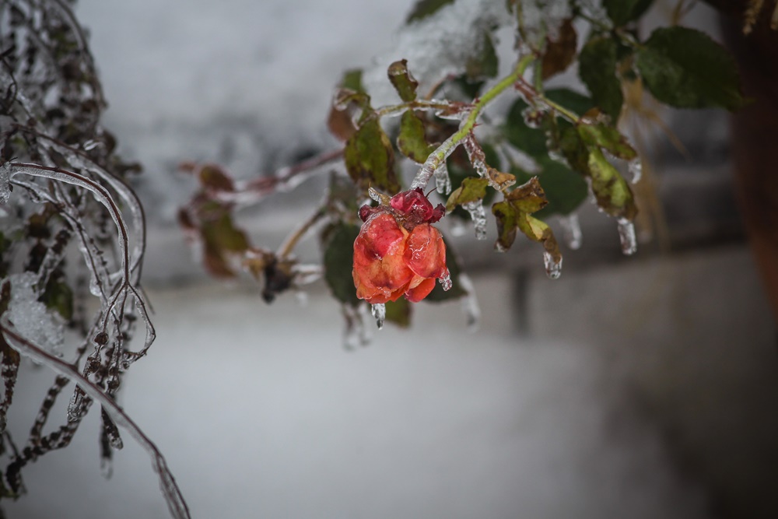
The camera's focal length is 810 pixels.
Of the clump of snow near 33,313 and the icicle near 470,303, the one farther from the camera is the icicle.
